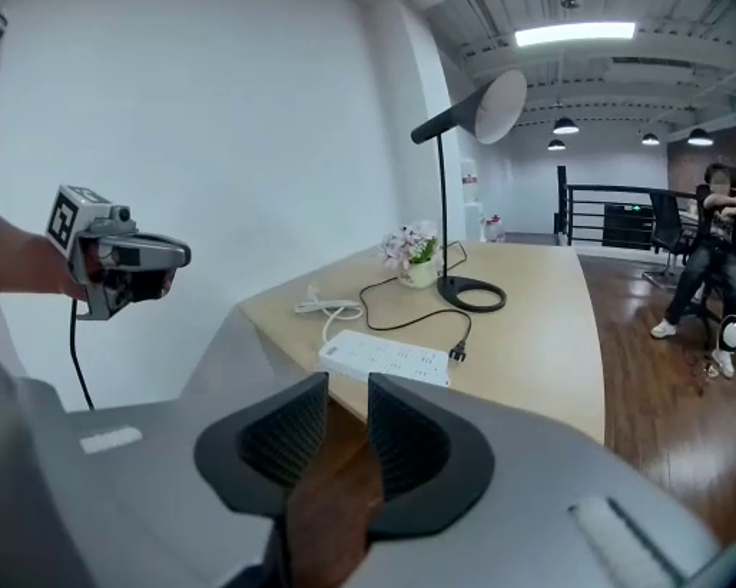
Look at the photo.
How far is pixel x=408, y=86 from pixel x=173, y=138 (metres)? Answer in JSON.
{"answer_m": 1.470}
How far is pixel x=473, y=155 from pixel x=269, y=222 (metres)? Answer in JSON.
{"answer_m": 4.184}
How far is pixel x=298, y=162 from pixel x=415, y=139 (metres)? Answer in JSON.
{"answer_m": 0.612}
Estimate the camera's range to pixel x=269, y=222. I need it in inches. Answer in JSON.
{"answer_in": 33.4}
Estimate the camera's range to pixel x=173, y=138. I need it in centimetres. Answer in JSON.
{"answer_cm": 46.9}
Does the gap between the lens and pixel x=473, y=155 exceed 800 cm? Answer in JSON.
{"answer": false}
